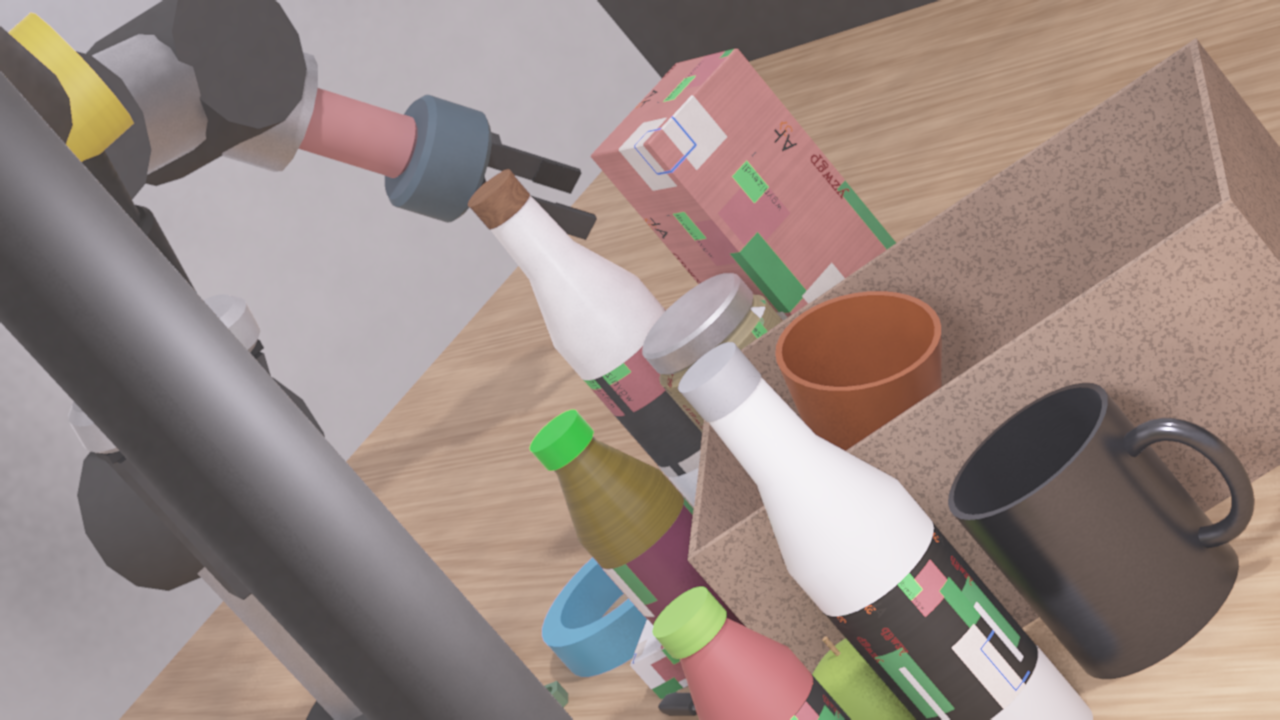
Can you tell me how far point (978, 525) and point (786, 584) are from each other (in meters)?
0.146

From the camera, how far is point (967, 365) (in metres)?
1.789

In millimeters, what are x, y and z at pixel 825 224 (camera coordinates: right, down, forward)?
(99, -73, 1891)

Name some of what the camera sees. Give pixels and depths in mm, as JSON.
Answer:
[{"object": "plug", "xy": [678, 704], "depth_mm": 1803}, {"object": "bottle", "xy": [878, 562], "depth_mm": 1461}]

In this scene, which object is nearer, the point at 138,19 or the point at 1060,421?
the point at 1060,421

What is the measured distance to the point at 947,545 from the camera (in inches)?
58.51

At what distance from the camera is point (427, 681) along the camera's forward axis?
1.221 metres

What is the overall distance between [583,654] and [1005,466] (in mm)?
419

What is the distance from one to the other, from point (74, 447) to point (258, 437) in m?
2.942

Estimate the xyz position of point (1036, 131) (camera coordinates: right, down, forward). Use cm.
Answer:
(23.9, -13.8, 212.9)

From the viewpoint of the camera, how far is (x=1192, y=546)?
4.967 feet

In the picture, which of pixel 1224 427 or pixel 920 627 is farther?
pixel 1224 427

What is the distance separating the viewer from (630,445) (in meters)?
2.178

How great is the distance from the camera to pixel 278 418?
1179 millimetres

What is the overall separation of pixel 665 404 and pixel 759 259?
11.2 centimetres

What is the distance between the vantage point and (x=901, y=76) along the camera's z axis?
2388mm

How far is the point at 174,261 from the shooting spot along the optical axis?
1716mm

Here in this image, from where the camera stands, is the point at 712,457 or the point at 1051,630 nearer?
the point at 1051,630
